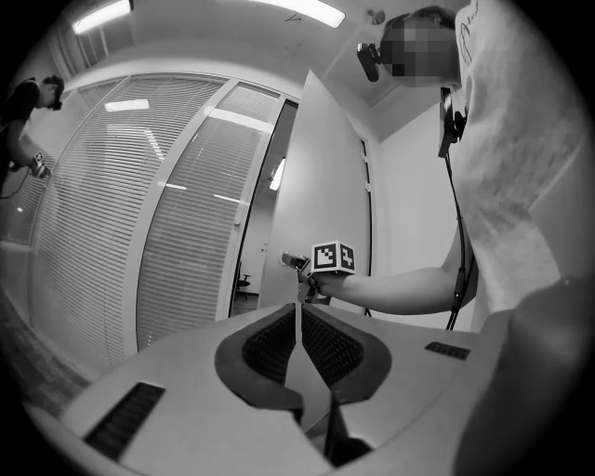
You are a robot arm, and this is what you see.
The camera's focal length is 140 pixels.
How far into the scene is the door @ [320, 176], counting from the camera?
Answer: 83.8 centimetres
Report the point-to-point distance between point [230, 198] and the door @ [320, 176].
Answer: 54.8 centimetres
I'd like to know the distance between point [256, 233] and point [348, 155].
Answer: 327.5 centimetres
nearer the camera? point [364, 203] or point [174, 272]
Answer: point [174, 272]
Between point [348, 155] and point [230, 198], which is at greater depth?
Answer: point [348, 155]
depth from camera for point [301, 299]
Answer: 34.7 centimetres
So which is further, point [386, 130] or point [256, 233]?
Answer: point [256, 233]
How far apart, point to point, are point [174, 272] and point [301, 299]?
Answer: 53.6 centimetres
